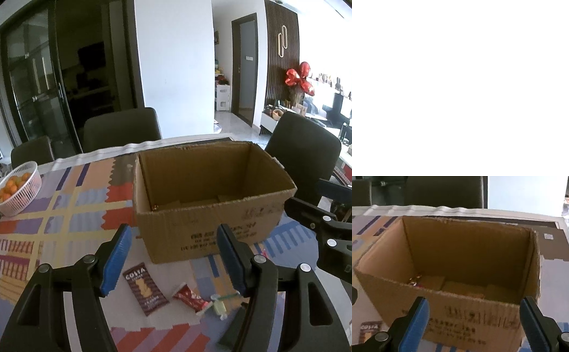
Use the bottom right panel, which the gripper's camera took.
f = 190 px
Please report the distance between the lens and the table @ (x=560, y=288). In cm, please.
about 36.2 cm
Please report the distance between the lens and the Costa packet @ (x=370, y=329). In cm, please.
about 31.5 cm
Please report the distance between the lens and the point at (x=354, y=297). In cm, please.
about 13.9 cm
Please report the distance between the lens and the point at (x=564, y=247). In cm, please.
about 46.4 cm
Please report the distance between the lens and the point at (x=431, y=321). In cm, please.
about 23.7 cm
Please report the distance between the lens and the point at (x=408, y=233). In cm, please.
about 34.2 cm
